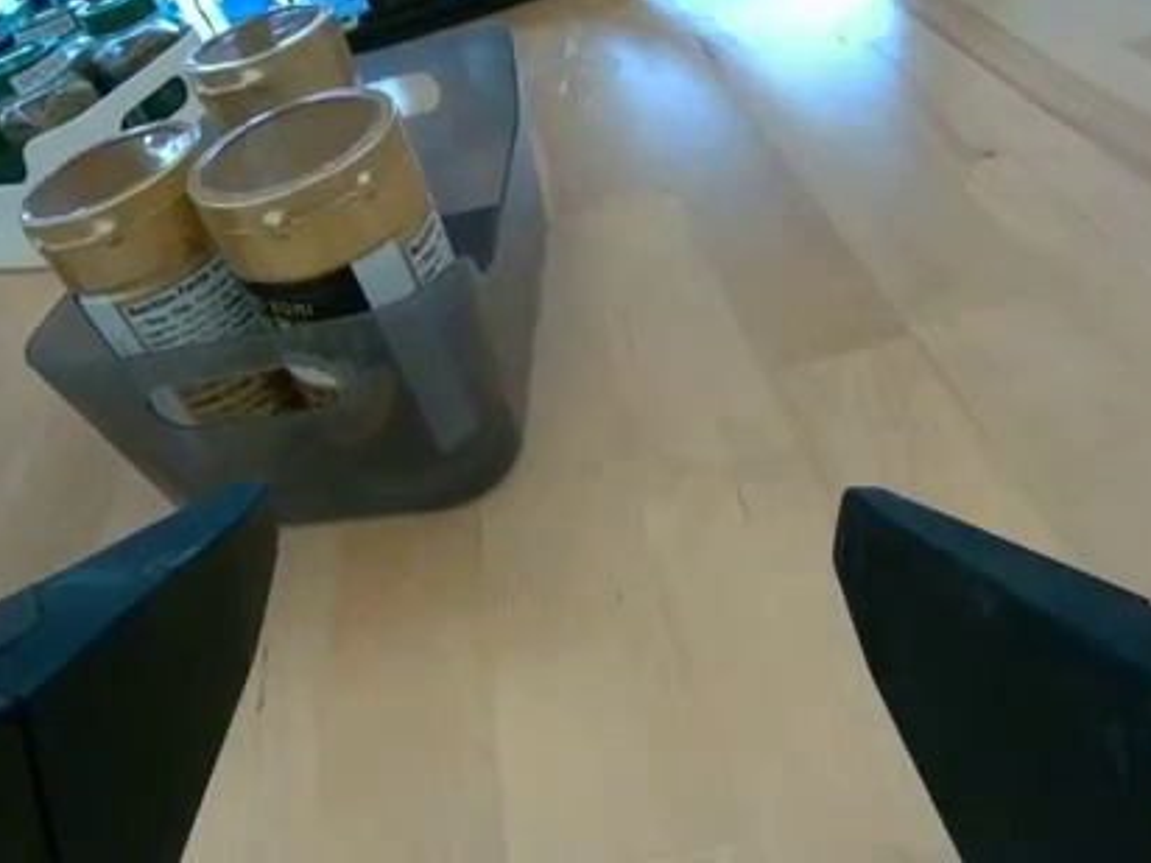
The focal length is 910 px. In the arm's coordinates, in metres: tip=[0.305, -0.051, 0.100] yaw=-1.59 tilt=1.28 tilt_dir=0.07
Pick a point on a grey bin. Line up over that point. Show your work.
Grey bin: at (476, 191)
Going straight down, the gripper lands: below the image
Gap right in the image ~ -0.031 m
Gap up in the image ~ 0.235 m
Image right, in the arm's axes = (cos(yaw), sin(yaw)) = (cos(-1.59), sin(-1.59)) = (-0.019, -1.000)
Image up, in the arm's axes = (-sin(yaw), cos(yaw)) = (1.000, -0.019)
Move = gap right * image right + gap up * image up = -0.031 * (-0.019, -1.000) + 0.235 * (1.000, -0.019) = (0.236, 0.027) m
Target = tip + move = (0.305, -0.051) + (0.236, 0.027) = (0.541, -0.024) m
Distance to move = sqrt(0.236**2 + 0.027**2) = 0.238 m
Already lined up (within 0.02 m)? 0.238 >= 0.02, so no
